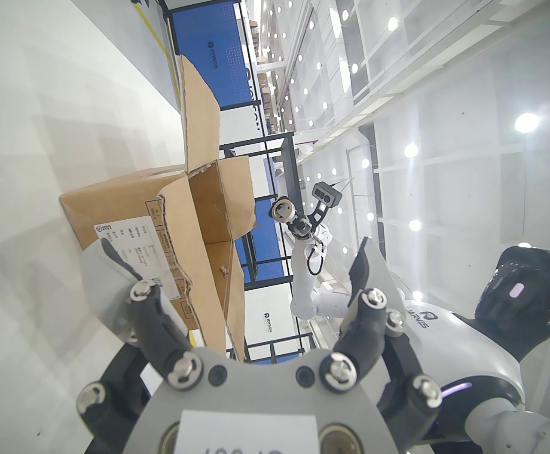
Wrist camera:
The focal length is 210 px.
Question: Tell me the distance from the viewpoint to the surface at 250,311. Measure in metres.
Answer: 3.540 metres

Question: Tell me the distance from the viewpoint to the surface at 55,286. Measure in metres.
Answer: 0.210 metres

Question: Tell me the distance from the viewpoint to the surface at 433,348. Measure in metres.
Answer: 0.380 metres

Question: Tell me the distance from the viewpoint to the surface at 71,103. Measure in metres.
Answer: 0.267 metres

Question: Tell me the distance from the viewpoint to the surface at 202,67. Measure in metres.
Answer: 2.863 metres

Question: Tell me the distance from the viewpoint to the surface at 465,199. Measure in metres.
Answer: 3.453 metres

